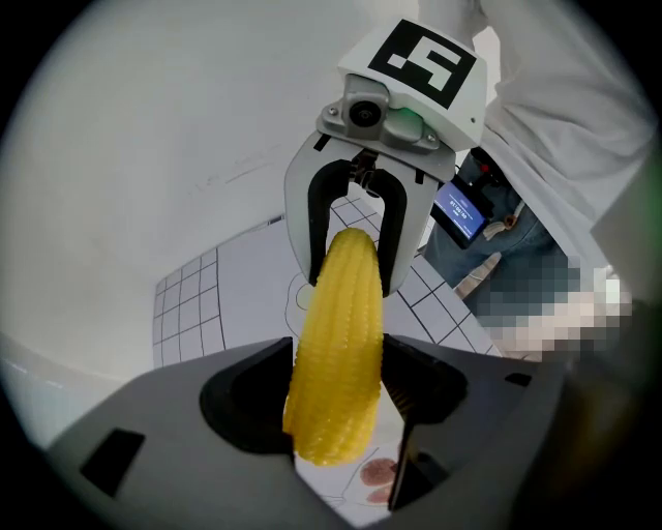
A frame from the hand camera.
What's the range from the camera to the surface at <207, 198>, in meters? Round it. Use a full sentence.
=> Relative to the camera, the surface at <207, 198> sits at a depth of 0.25 m.
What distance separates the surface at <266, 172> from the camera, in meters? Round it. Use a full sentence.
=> Seen from the camera, the surface at <266, 172> lies at a depth of 0.28 m.
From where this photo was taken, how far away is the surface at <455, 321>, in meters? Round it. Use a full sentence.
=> The camera is separated from the surface at <455, 321> by 0.20 m.
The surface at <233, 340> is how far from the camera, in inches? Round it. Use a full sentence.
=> The depth of the surface at <233, 340> is 8 in.
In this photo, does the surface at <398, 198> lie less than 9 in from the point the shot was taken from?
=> Yes.
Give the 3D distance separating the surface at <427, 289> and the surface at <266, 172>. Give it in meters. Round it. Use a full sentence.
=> As the crow flies, the surface at <427, 289> to the surface at <266, 172> is 0.38 m.
